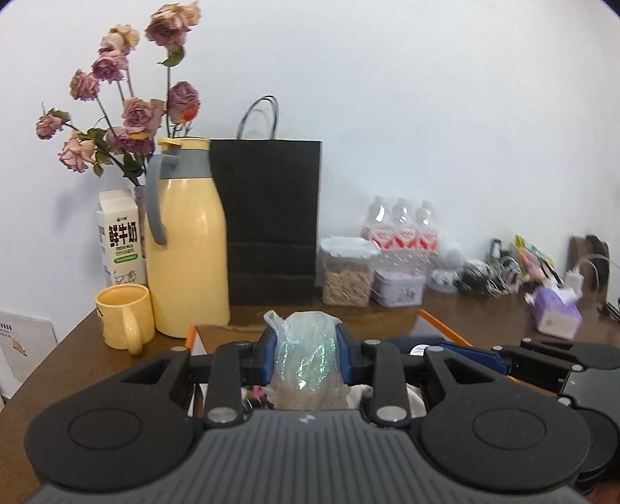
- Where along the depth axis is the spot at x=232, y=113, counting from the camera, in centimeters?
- 57.7 cm, roughly.
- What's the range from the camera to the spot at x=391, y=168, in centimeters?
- Depth: 65.5 cm.
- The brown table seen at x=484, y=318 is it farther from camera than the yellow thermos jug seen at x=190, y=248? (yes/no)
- Yes.
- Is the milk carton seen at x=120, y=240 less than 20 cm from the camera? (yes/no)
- No.
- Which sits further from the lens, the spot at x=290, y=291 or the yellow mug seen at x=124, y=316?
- The spot at x=290, y=291 is the more distant one.
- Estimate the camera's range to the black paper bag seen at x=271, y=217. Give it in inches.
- Around 21.4 in.
